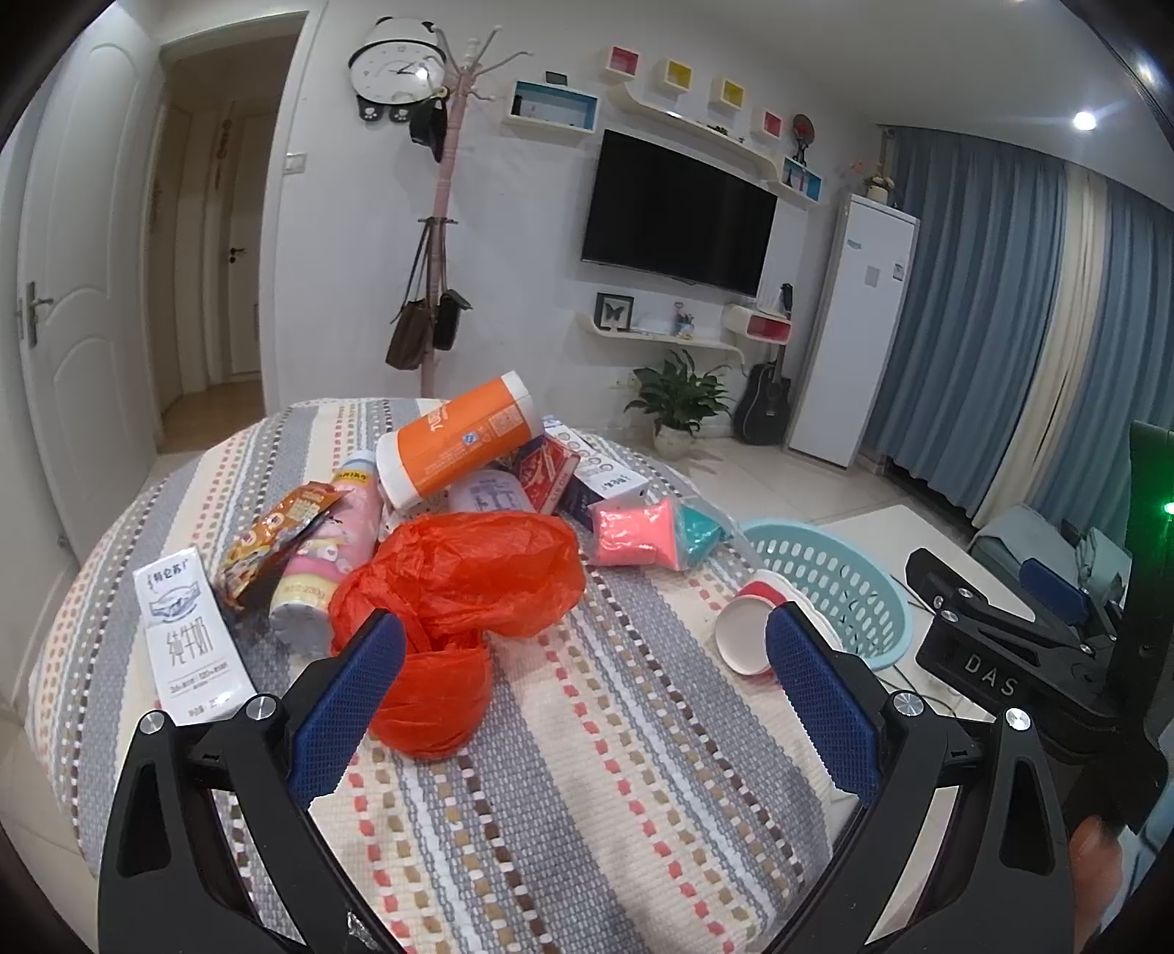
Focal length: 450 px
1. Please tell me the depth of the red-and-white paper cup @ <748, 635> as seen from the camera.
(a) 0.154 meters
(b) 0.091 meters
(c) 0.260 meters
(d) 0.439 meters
(c)
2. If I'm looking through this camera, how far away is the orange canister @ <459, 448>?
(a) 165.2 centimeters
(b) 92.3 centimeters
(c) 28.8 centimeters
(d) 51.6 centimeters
(c)
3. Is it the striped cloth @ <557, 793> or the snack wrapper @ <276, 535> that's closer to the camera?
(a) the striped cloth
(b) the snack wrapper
(a)
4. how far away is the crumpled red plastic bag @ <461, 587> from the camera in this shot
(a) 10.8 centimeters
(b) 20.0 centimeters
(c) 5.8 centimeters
(b)
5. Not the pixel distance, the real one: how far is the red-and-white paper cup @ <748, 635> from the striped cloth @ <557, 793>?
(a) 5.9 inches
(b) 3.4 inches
(a)
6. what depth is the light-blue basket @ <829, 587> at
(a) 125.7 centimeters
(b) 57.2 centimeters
(b)
